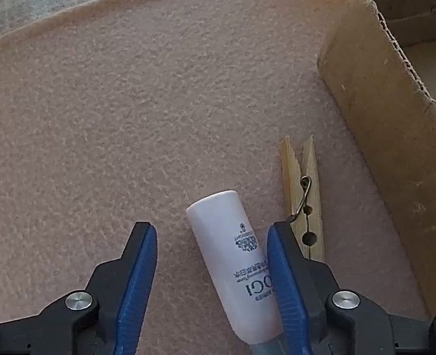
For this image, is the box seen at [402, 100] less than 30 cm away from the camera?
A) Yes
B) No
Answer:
A) Yes
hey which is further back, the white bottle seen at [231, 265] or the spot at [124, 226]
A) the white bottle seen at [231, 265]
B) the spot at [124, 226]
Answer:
B) the spot at [124, 226]
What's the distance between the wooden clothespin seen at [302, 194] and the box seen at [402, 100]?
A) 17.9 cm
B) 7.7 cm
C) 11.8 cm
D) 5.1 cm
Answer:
D) 5.1 cm
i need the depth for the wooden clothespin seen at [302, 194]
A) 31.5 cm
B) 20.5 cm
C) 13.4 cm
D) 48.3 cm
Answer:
C) 13.4 cm
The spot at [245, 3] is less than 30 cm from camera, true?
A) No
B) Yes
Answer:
B) Yes
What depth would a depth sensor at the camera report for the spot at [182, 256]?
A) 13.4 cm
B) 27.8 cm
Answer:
A) 13.4 cm
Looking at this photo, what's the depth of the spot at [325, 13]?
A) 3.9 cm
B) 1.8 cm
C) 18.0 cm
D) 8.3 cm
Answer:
C) 18.0 cm
